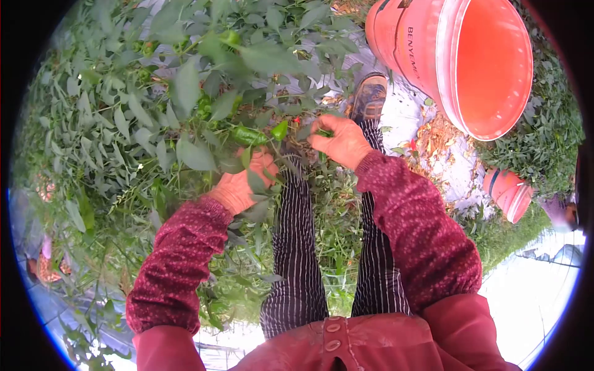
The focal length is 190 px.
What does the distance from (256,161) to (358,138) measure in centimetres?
16.6

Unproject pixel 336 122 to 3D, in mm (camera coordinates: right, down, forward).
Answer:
(59, -104, 290)

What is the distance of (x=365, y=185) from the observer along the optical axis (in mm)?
253

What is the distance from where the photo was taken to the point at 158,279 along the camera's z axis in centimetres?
17.6

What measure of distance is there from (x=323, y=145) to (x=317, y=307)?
0.357 meters

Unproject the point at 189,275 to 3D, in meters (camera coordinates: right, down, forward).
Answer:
(-0.156, 0.125, 0.218)

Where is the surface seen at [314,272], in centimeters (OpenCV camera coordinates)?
(3.5, 20.8, 43.1)

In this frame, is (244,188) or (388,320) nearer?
(388,320)

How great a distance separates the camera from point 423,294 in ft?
0.557

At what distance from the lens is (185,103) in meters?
0.146

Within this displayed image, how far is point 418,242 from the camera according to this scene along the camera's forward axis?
20.7 cm

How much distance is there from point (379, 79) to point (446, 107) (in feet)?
0.765

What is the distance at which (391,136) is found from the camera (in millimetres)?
592

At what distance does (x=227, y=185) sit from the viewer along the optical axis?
29.2cm

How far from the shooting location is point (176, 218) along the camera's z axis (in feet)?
0.751

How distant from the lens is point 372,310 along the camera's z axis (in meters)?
0.300

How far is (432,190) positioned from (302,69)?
13.23 inches

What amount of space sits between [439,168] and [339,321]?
824 millimetres

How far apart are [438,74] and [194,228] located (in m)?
0.395
